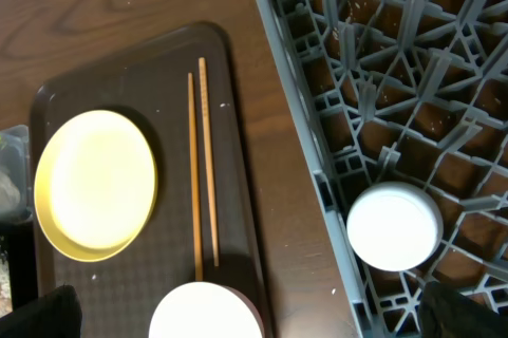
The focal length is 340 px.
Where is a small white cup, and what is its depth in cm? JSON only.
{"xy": [395, 221], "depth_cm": 22.5}
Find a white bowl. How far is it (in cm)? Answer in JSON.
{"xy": [207, 333], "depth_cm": 36.3}
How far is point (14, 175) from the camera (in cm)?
46.7
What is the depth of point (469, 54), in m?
0.296
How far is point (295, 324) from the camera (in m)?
0.341
